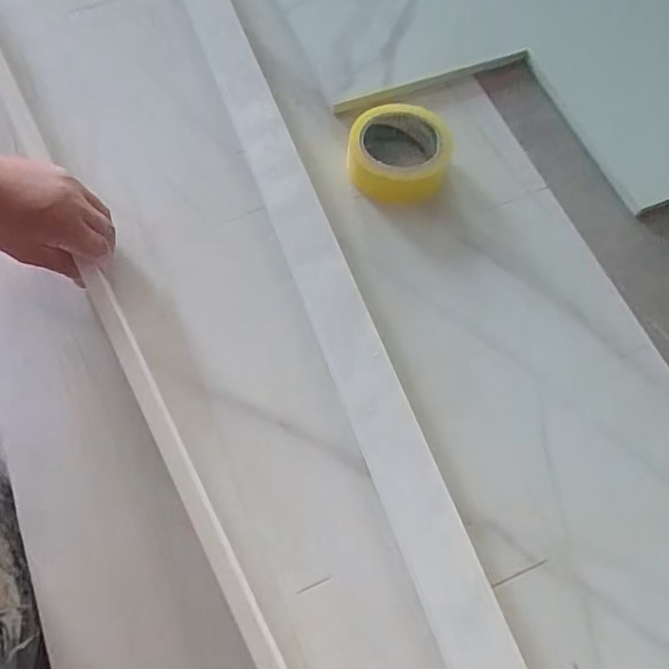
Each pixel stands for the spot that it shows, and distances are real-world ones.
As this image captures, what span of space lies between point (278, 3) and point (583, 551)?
705mm

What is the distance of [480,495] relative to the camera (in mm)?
507

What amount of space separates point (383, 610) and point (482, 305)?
288 millimetres

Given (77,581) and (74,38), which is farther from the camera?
(74,38)

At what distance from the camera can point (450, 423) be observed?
0.53 meters

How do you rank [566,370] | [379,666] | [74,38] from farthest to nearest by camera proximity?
[74,38] → [566,370] → [379,666]

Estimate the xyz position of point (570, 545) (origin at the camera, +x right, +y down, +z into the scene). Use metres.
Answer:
(0.201, 0.179, 0.493)

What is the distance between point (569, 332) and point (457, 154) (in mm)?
211

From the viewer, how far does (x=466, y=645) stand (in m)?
0.44

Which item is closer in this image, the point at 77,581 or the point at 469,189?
the point at 77,581

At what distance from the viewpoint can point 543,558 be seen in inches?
19.21

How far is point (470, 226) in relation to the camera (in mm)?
582

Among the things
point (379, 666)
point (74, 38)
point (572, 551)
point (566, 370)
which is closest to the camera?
point (379, 666)

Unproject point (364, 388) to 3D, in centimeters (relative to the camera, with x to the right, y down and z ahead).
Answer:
(2.6, 4.7, 50.6)

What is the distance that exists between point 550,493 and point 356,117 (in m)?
0.41

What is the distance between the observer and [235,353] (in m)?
0.53

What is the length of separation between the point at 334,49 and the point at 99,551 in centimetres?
67.6

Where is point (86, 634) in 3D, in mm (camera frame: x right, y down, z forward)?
(-188, 228, 441)

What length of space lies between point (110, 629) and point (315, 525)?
6.84 inches

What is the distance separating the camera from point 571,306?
56.5cm

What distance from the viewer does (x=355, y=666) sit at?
44.8cm

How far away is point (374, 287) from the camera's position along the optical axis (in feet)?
1.86

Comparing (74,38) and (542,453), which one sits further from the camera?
(74,38)
